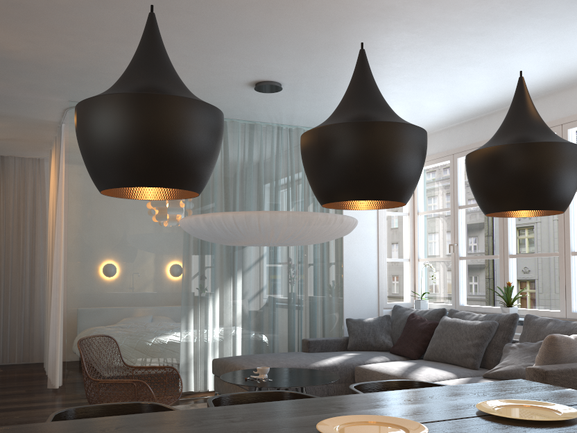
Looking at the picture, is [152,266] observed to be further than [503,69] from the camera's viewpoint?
Yes

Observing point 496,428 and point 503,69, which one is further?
point 503,69

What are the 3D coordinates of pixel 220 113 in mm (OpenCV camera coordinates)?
(-186, -283, 1702)

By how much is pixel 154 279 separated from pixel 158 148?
442 centimetres

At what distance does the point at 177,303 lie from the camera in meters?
5.87

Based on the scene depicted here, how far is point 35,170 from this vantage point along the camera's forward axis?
821cm

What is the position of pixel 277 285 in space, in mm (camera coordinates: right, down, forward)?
(-119, 717, 6333)

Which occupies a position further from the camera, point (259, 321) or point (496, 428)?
point (259, 321)

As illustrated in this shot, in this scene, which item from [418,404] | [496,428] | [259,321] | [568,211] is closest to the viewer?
[496,428]

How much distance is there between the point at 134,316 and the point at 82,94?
2057 millimetres

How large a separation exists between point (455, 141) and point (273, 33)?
10.2ft

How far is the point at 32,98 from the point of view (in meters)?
5.55

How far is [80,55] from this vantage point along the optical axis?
4502 mm

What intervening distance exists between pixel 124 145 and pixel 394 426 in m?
1.26

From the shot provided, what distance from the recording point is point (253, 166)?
6344 millimetres

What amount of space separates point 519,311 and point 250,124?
3188 millimetres

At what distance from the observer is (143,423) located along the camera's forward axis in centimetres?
205

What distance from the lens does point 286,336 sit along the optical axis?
633 centimetres

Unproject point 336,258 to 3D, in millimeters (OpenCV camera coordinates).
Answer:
(515, 457, 6659)

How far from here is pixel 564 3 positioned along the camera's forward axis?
373cm

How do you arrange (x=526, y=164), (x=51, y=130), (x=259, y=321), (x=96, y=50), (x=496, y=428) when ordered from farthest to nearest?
(x=51, y=130), (x=259, y=321), (x=96, y=50), (x=526, y=164), (x=496, y=428)

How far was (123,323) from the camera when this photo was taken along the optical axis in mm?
5635

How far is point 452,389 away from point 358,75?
149 centimetres
